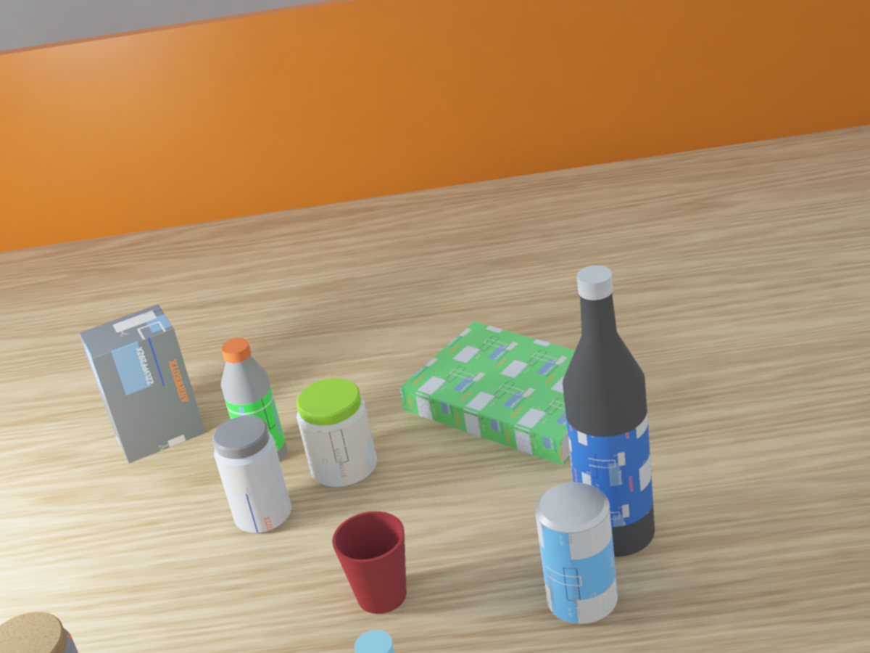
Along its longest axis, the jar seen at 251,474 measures 0.13 meters.
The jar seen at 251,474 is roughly 0.06 meters across.
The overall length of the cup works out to 0.10 meters.
